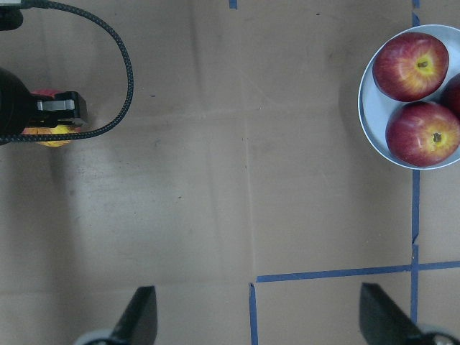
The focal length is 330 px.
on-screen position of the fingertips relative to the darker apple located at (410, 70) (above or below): Below.
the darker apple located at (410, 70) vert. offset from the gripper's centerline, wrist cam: Up 5.9 inches.
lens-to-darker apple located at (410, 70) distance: 14.6 inches.
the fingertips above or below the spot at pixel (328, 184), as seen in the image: Below.
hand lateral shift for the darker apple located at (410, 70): Right 7.3 inches.
